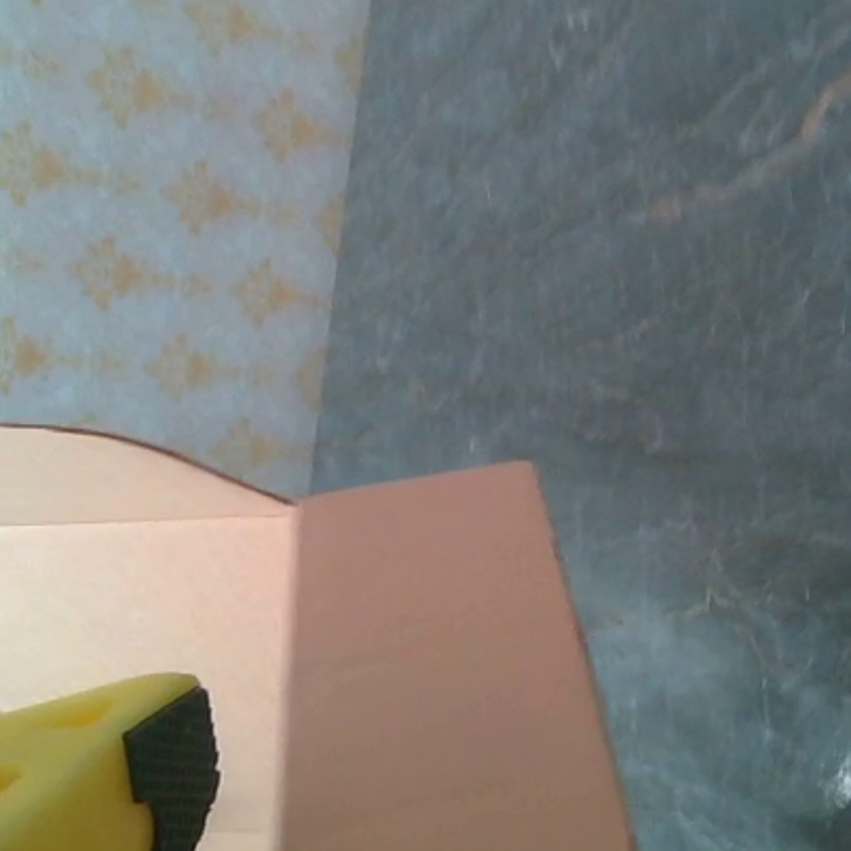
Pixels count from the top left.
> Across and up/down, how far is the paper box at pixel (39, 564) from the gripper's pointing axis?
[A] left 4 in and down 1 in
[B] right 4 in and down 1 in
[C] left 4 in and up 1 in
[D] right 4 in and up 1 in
A
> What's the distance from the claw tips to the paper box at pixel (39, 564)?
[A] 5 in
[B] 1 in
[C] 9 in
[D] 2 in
A
